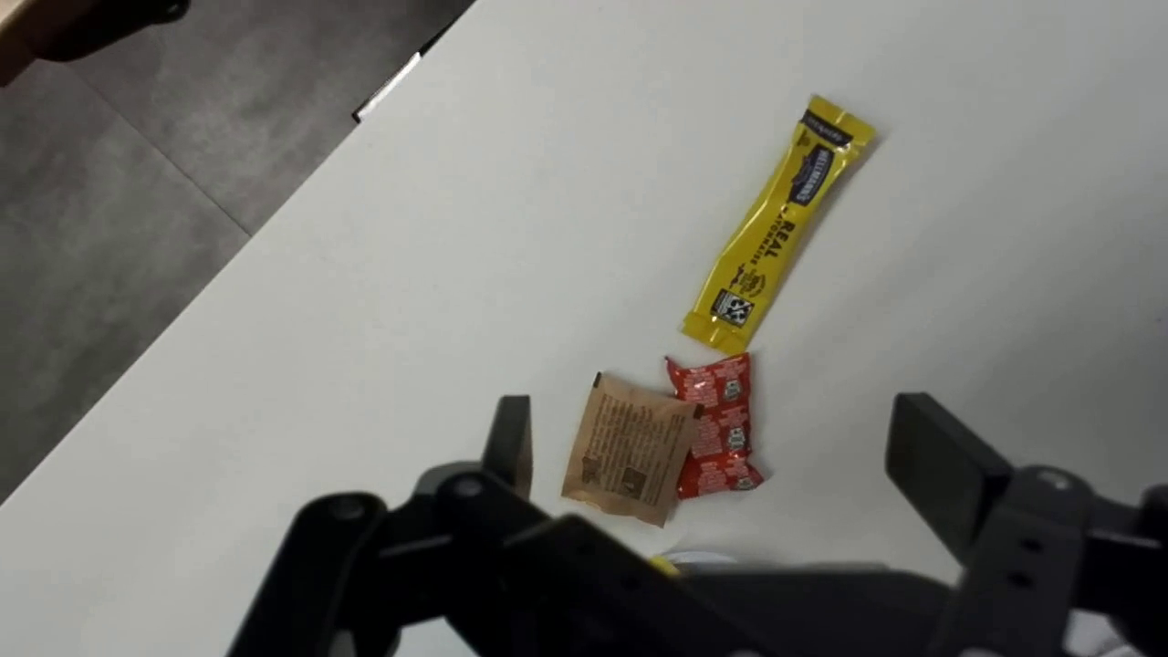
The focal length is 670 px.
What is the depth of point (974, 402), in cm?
29.9
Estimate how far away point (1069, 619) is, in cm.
7.9
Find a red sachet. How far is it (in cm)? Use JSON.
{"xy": [712, 384], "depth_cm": 28.6}
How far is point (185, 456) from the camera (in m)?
0.31
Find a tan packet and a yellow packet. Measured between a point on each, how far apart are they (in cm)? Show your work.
Tan packet: at (639, 422), depth ≈ 28.9 cm
Yellow packet: at (833, 135), depth ≈ 26.6 cm
Offset in the image plane ≈ 14.0 cm
Depth offset = 28.9 - 26.6 = 2.3 cm
Distance = sqrt(offset in the image plane^2 + depth offset^2) = sqrt(14.0^2 + 2.3^2) = 14.2 cm
